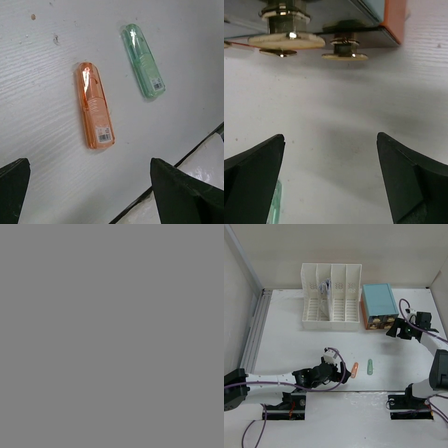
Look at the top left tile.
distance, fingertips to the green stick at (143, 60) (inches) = 6.1
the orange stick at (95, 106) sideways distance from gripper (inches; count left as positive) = -0.2
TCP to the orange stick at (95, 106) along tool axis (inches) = 3.1
